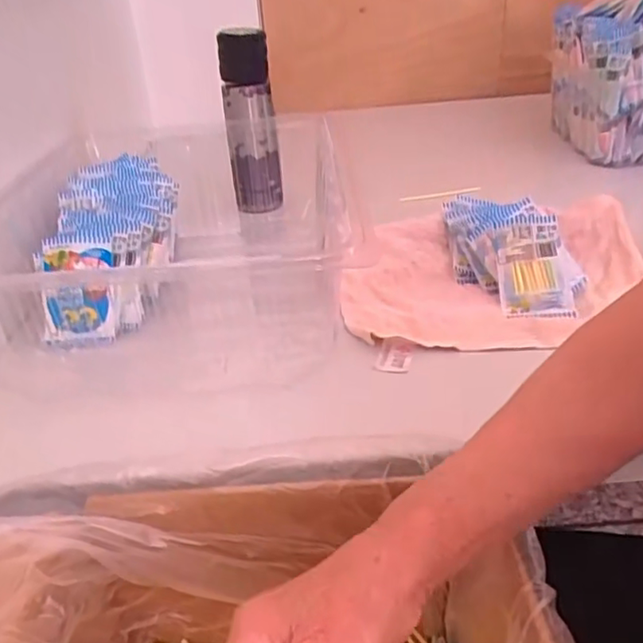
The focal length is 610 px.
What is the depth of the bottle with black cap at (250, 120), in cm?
82.0
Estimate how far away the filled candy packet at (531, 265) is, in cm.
58.1
